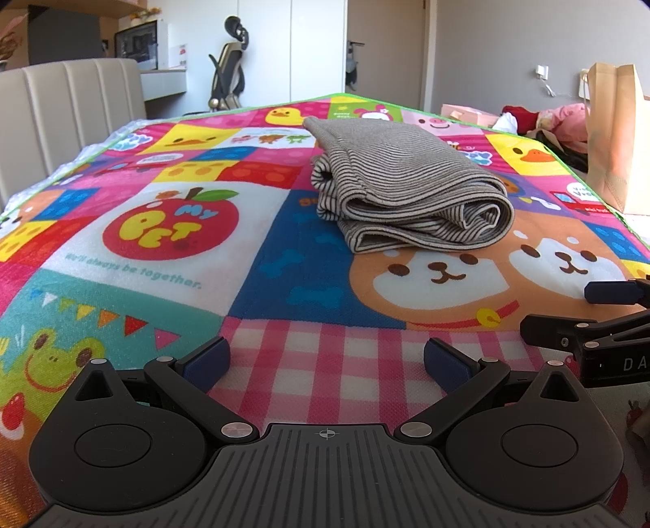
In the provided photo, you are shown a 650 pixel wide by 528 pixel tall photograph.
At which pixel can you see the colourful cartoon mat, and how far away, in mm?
[171,252], 214 mm

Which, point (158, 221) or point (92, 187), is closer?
point (158, 221)

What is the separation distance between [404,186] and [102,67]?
1147mm

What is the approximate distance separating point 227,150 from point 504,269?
45.7 centimetres

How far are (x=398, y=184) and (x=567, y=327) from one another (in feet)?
0.515

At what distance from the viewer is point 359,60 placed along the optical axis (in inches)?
86.17

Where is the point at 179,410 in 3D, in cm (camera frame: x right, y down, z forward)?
(-3.9, 3.8, 6.8)

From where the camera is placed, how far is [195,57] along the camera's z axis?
1624 mm

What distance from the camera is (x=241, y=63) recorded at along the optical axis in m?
1.726

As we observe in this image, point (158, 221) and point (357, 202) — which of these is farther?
point (158, 221)

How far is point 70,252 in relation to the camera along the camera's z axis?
0.661 ft

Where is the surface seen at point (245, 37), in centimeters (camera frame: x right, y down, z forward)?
(-47.7, -138.3, 138.1)

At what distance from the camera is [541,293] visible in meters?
0.193

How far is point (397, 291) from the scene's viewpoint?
0.647 feet

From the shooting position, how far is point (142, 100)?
99.3 centimetres

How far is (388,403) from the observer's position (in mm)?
126

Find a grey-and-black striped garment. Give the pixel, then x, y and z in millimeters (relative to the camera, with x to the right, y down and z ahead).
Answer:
[402,191], at (58, -59, 220)

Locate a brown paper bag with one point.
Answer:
(618,134)

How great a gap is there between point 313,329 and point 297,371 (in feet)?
0.101

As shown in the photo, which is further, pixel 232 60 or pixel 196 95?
pixel 196 95
